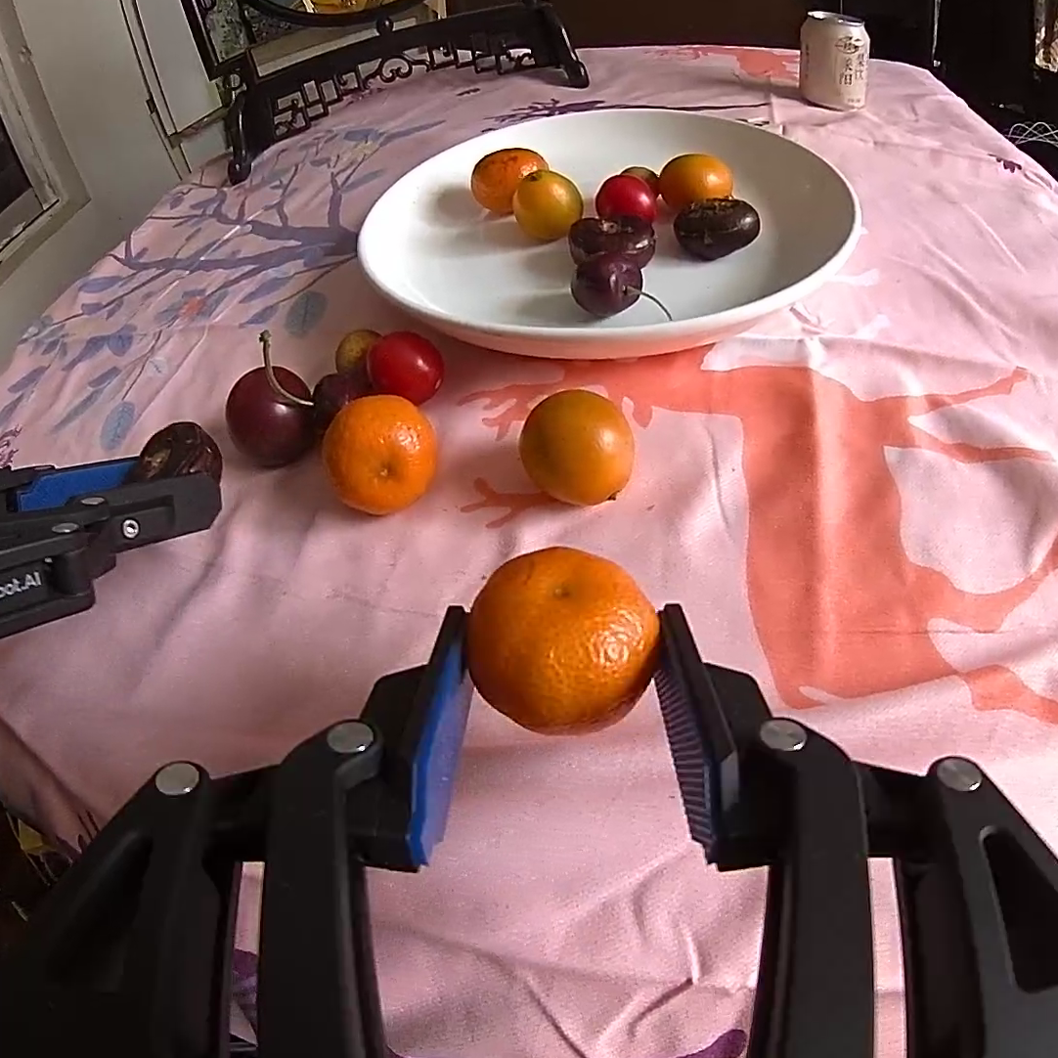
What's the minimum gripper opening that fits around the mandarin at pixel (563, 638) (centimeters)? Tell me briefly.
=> About 3.6 cm.
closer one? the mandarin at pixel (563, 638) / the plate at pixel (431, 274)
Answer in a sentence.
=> The mandarin is closer.
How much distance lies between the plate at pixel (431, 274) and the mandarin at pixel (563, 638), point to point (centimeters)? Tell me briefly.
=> Straight line: 23.6 cm.
